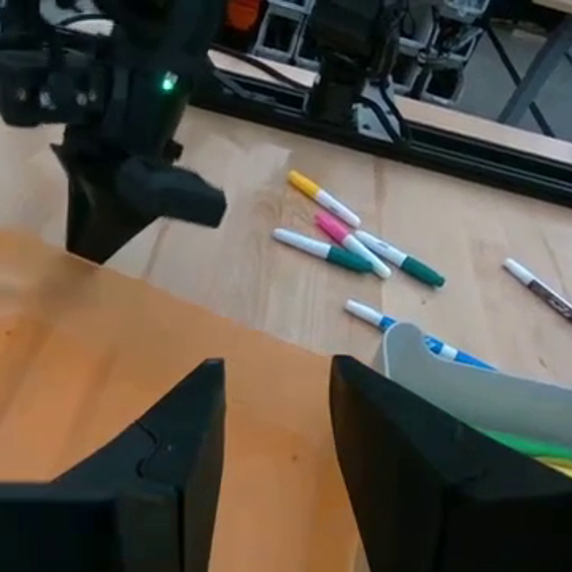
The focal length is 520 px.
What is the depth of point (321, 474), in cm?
30.8
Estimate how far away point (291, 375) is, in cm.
34.9
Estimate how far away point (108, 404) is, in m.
0.313
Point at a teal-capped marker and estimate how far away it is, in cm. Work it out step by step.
Position in the image: (382, 247)
Edges: (354, 233), (442, 284)
Size in pixels = √((442 - 354)² + (284 - 233)²) = 102 px
Actual size ≈ 8.8 cm
Distance from the camera = focal length × actual size / size in pixels = 520 × 8.8 / 102 = 44.9 cm
